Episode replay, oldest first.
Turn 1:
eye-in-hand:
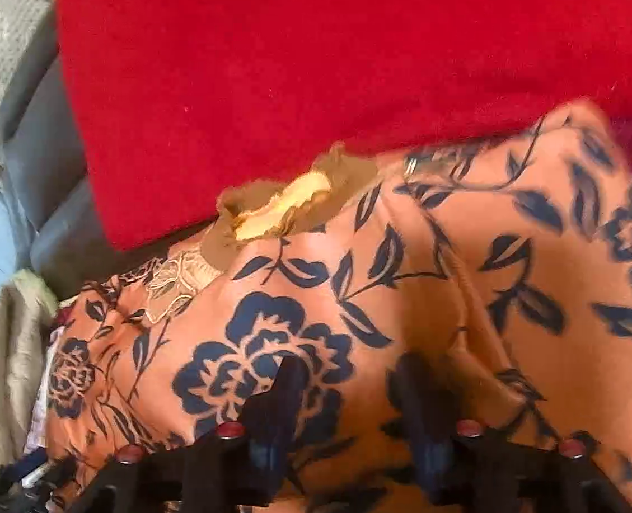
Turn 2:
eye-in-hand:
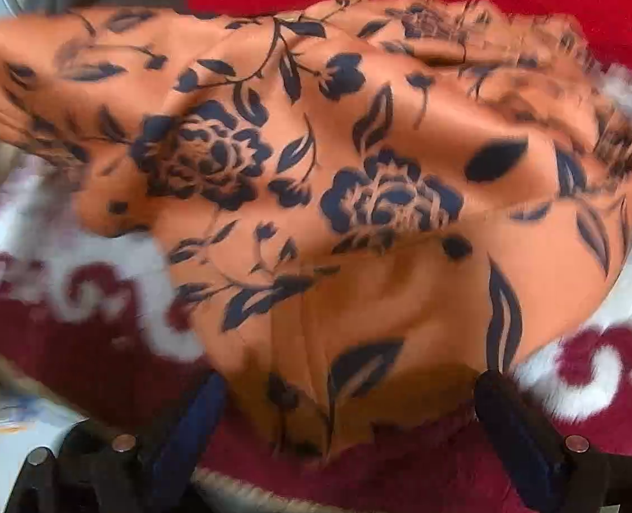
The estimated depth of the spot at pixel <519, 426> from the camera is 69 mm.
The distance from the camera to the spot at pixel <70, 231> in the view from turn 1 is 408 mm.
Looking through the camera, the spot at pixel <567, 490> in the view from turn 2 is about 43 mm away.
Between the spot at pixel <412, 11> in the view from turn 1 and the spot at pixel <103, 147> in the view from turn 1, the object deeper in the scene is the spot at pixel <103, 147> in the view from turn 1.
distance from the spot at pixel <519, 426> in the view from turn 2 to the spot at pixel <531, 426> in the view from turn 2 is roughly 4 mm
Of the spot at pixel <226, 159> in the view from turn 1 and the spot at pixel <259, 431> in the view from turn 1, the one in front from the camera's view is the spot at pixel <259, 431> in the view from turn 1.
